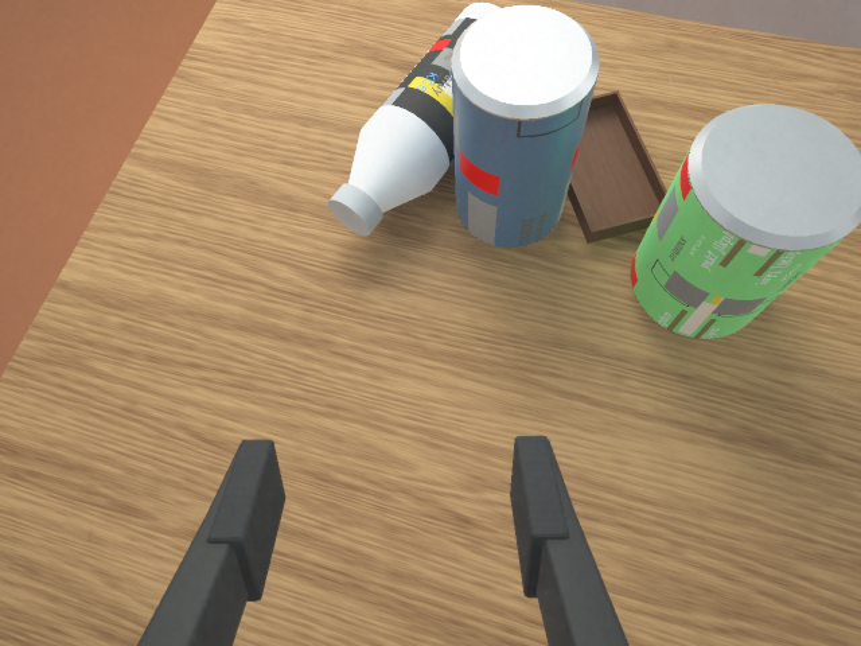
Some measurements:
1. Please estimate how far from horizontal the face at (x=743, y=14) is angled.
90°
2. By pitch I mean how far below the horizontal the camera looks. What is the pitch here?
68°
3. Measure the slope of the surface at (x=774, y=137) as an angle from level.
0°
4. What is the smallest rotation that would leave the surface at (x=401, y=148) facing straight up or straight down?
33°
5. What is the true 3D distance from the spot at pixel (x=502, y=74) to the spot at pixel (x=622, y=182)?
0.147 m
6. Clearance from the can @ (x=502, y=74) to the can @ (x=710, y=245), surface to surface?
0.049 m
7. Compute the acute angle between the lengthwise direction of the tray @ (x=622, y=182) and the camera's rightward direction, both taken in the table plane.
75°
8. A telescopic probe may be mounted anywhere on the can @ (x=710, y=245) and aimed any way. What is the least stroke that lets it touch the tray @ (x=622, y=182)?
0.004 m
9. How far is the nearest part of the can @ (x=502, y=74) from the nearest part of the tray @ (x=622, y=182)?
0.004 m
